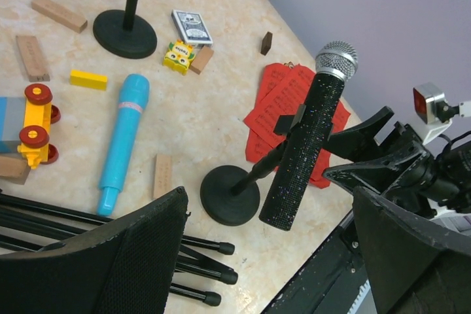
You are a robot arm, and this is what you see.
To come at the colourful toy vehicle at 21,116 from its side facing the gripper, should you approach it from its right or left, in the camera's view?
right

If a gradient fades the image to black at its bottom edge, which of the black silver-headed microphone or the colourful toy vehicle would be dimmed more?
the colourful toy vehicle

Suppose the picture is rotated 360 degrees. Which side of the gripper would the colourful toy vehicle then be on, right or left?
left

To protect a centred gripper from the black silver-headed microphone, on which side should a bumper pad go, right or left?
right

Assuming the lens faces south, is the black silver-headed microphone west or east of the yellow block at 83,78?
west

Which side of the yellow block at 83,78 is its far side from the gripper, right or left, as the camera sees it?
left

